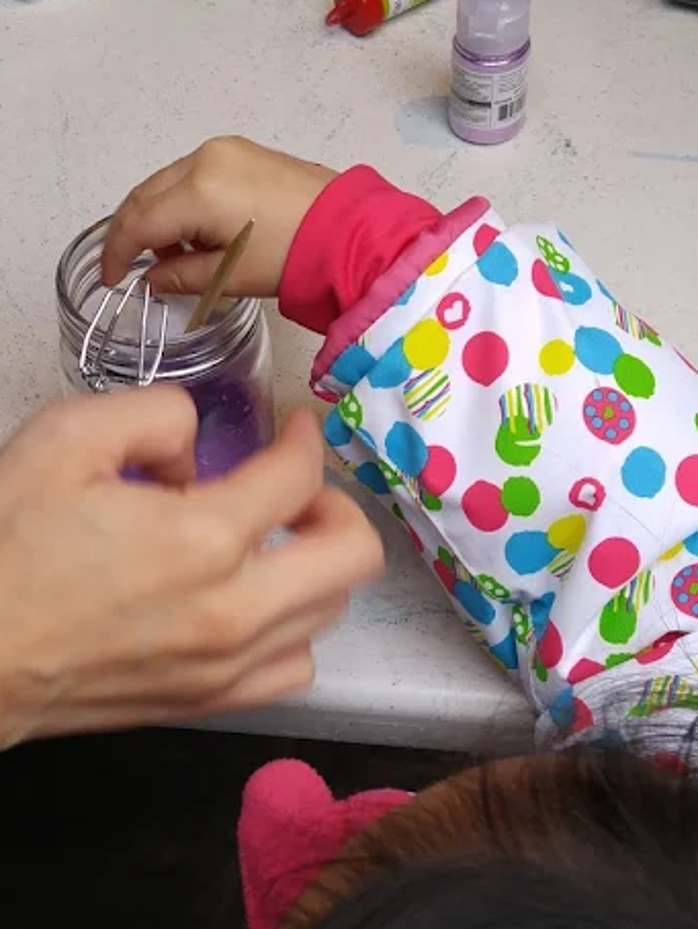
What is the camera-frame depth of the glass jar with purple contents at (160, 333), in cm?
69.1
